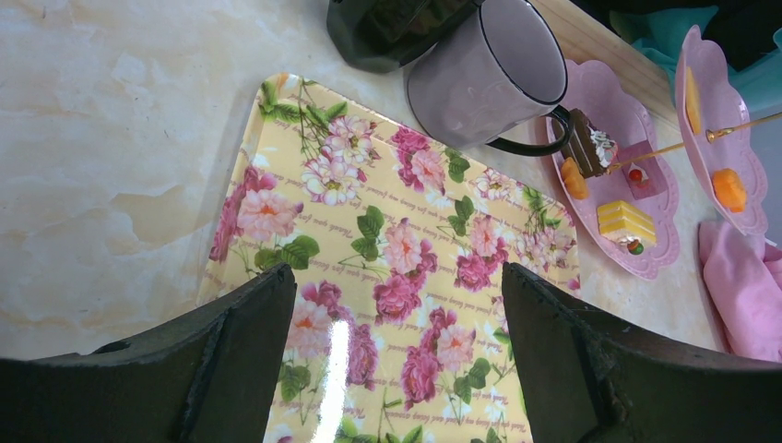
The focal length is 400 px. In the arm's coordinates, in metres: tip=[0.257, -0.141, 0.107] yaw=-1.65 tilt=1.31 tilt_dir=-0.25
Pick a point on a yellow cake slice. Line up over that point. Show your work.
Yellow cake slice: pixel (625, 223)
Going straight down, the gripper lands at: (307, 308)
Offset right in the picture ≈ 0.311 m
Offset up in the picture ≈ 0.110 m
Picture right, in the arm's axes = (cos(yaw), sin(yaw)) = (cos(-1.65), sin(-1.65)) = (-0.079, -0.997)
Picture up, in the arm's axes = (-sin(yaw), cos(yaw)) = (0.997, -0.079)
Move = offset right × picture right + offset up × picture up = 0.311 × (-0.079, -0.997) + 0.110 × (0.997, -0.079) = (0.085, -0.319) m
Target = tip + move = (0.257, -0.141) + (0.085, -0.319) = (0.342, -0.460) m
Distance to move = √(0.085² + (-0.319)²) = 0.330 m
Lined up before moving (within 0.02 m)? 0.330 ≥ 0.02, so no
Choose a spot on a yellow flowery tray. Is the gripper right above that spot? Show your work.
Yellow flowery tray: pixel (395, 221)
Going straight down, the gripper lands at: (307, 308)
Offset right in the picture ≈ 0.056 m
Offset up in the picture ≈ 0.064 m
Picture right, in the arm's axes = (cos(yaw), sin(yaw)) = (cos(-1.65), sin(-1.65)) = (-0.079, -0.997)
Picture up, in the arm's axes = (-sin(yaw), cos(yaw)) = (0.997, -0.079)
Move = offset right × picture right + offset up × picture up = 0.056 × (-0.079, -0.997) + 0.064 × (0.997, -0.079) = (0.059, -0.061) m
Target = tip + move = (0.257, -0.141) + (0.059, -0.061) = (0.316, -0.202) m
Distance to move = √(0.059² + (-0.061)²) = 0.085 m
Lined up (within 0.02 m)? 0.085 ≥ 0.02, so no
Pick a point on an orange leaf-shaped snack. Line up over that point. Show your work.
Orange leaf-shaped snack: pixel (726, 180)
Going straight down, the gripper lands at: (307, 308)
Offset right in the picture ≈ 0.314 m
Offset up in the picture ≈ 0.120 m
Picture right, in the arm's axes = (cos(yaw), sin(yaw)) = (cos(-1.65), sin(-1.65)) = (-0.079, -0.997)
Picture up, in the arm's axes = (-sin(yaw), cos(yaw)) = (0.997, -0.079)
Move = offset right × picture right + offset up × picture up = 0.314 × (-0.079, -0.997) + 0.120 × (0.997, -0.079) = (0.095, -0.323) m
Target = tip + move = (0.257, -0.141) + (0.095, -0.323) = (0.352, -0.464) m
Distance to move = √(0.095² + (-0.323)²) = 0.337 m
Lined up before moving (within 0.02 m)? 0.337 ≥ 0.02, so no
